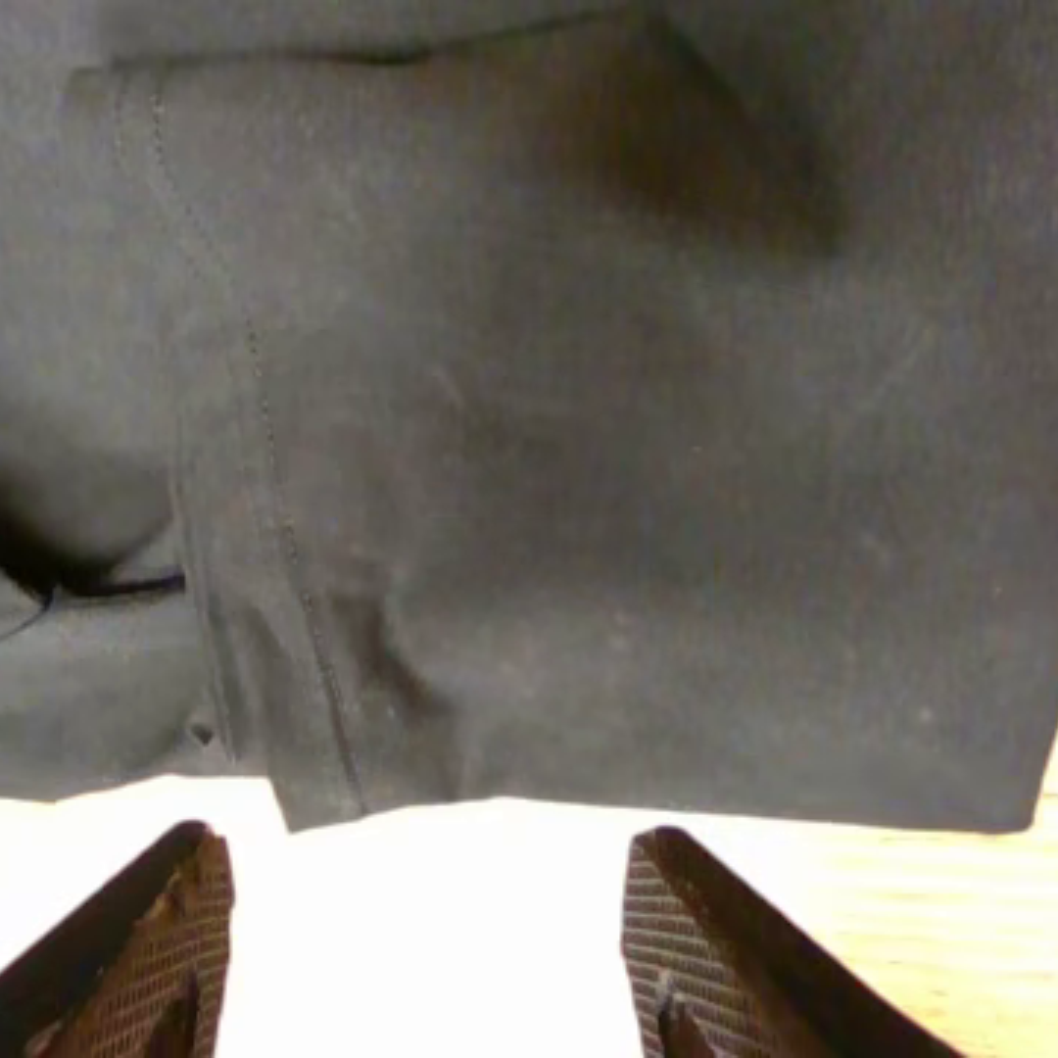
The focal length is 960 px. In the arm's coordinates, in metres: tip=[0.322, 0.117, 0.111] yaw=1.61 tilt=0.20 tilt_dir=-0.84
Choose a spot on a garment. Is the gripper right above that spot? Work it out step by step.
Garment: pixel (395, 407)
Spot straight below the gripper: (517, 398)
Offset right in the picture ~ -0.025 m
Offset up in the picture ~ -0.004 m
Picture right, in the arm's axes = (cos(yaw), sin(yaw)) = (cos(1.61), sin(1.61)) = (-0.039, 0.999)
Picture up, in the arm's axes = (-sin(yaw), cos(yaw)) = (-0.999, -0.039)
Move = offset right * picture right + offset up * picture up = -0.025 * (-0.039, 0.999) + (-0.004) * (-0.999, -0.039) = (0.005, -0.025) m
Target = tip + move = (0.322, 0.117) + (0.005, -0.025) = (0.327, 0.092) m
Distance to move = sqrt(0.005**2 + (-0.025)**2) = 0.025 m
Lined up (within 0.02 m)? 0.025 >= 0.02, so no
